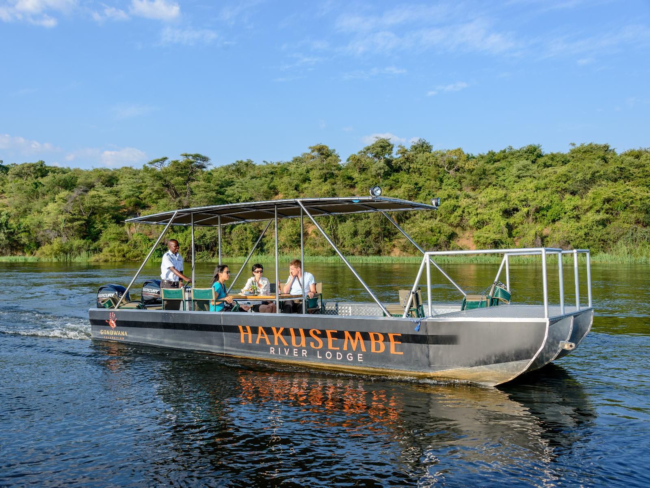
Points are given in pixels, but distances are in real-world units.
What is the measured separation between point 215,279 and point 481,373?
4.81 metres

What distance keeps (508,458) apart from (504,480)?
48cm

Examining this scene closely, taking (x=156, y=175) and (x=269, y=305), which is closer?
(x=269, y=305)

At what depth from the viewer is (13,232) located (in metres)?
65.9

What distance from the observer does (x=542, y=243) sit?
52.5 metres

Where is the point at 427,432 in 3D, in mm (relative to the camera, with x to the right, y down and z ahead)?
(1096, 2013, 5883)

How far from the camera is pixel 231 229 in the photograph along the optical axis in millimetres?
56469

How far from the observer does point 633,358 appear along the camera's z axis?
9125 millimetres

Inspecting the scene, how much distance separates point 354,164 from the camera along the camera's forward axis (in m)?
73.5

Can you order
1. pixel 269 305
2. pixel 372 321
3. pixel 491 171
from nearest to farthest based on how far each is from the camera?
pixel 372 321
pixel 269 305
pixel 491 171

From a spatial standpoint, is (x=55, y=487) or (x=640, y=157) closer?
(x=55, y=487)

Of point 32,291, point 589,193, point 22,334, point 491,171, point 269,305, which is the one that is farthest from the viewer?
point 491,171

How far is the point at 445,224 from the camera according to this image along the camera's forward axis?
5666 cm

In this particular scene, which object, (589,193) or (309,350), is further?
(589,193)

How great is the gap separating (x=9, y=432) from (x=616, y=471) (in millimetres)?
6137

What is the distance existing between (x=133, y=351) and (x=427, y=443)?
21.6 feet

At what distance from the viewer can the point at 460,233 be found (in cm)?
5772

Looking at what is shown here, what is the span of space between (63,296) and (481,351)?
17581 mm

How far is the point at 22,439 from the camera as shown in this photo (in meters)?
5.80

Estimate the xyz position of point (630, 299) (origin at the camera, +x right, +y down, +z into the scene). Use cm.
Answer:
(924, 169, 1666)

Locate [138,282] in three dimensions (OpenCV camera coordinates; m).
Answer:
(-8.95, 1.86, 26.44)

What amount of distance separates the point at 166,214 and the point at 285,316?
3315 mm

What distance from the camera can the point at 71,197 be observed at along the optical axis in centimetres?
6888
